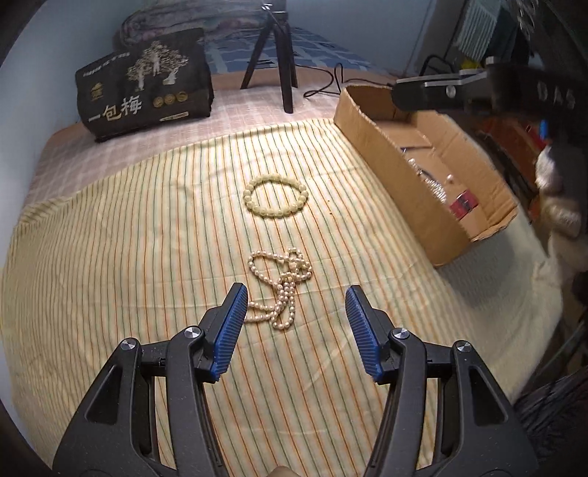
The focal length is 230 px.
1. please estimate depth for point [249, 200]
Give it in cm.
21.6 cm
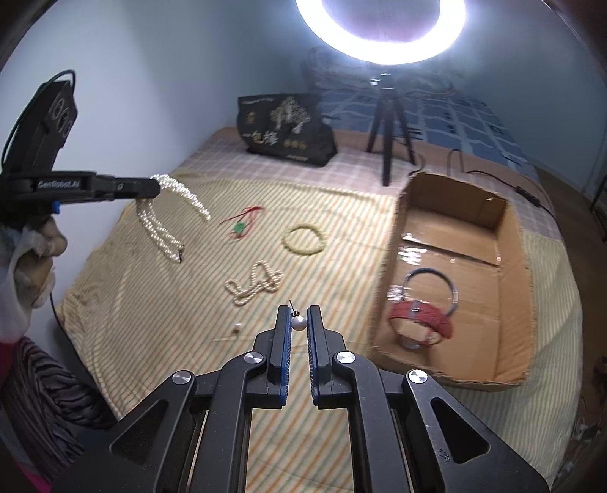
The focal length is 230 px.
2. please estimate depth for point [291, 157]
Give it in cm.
45.8 cm
